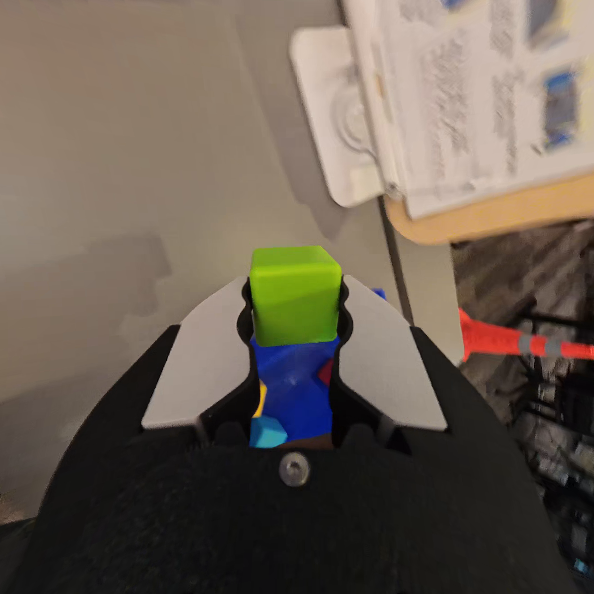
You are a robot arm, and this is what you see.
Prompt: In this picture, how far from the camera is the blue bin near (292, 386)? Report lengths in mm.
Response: around 396 millimetres

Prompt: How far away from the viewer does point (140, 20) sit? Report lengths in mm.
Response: around 245 millimetres

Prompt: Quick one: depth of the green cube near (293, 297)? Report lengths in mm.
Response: around 114 millimetres

